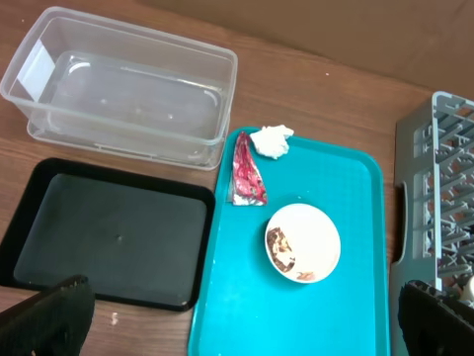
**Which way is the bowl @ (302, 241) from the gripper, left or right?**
Easy: right.

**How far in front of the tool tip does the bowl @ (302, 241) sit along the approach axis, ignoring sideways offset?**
Roughly 35 centimetres ahead of the tips.

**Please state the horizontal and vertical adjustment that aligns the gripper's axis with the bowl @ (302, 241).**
The gripper should go 9 centimetres right and 25 centimetres down.

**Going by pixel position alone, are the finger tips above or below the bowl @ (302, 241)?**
In the picture, the finger tips are below the bowl @ (302, 241).

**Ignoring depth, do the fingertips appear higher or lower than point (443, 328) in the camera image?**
In the camera image, the fingertips appear higher than point (443, 328).

